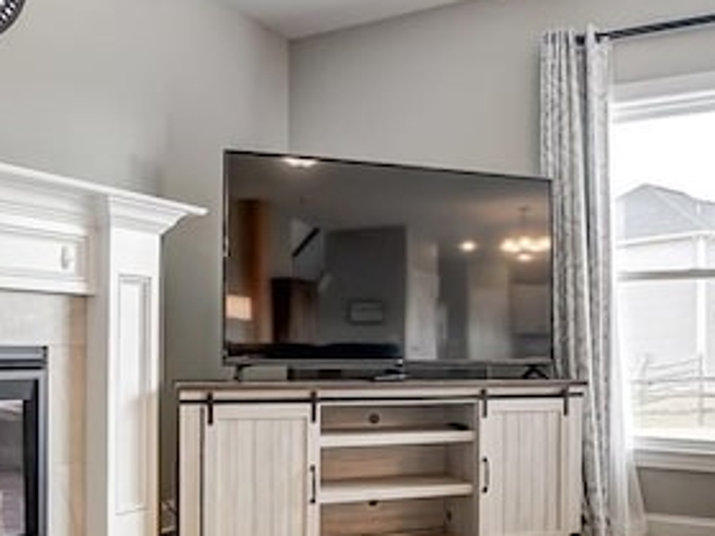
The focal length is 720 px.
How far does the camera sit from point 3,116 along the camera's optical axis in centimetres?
252

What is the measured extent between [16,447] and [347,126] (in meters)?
2.53

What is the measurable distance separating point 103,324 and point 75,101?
2.68 ft

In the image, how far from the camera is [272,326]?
2974 mm

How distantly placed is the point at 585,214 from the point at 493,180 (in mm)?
495

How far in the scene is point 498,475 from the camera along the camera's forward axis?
9.87ft

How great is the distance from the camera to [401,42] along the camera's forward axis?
163 inches

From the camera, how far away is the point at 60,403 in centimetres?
256

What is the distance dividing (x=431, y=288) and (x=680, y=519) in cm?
159

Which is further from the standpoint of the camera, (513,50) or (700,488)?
(513,50)

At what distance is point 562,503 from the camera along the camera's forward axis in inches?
122

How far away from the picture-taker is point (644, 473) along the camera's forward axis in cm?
331

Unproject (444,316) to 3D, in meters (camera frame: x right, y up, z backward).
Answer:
(0.39, -0.23, -3.18)

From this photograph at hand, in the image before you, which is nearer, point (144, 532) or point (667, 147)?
point (144, 532)

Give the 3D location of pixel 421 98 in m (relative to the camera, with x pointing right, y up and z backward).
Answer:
(0.36, 0.89, -4.04)

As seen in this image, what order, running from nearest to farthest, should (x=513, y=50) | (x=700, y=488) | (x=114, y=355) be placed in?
(x=114, y=355)
(x=700, y=488)
(x=513, y=50)

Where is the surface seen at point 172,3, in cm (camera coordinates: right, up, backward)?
(-83, 119, -355)

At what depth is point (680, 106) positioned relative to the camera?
11.3 ft

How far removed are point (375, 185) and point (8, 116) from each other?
1.39 metres

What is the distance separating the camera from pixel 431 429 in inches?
123

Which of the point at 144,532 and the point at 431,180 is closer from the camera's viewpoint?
the point at 144,532

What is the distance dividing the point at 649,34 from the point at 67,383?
2.95m

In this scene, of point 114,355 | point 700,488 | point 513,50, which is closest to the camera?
point 114,355
